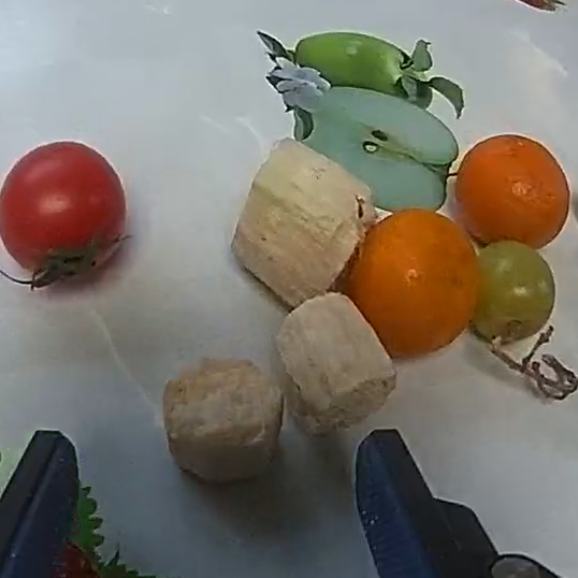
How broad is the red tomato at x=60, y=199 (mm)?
30 millimeters.

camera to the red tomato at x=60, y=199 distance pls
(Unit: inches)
5.7 inches.

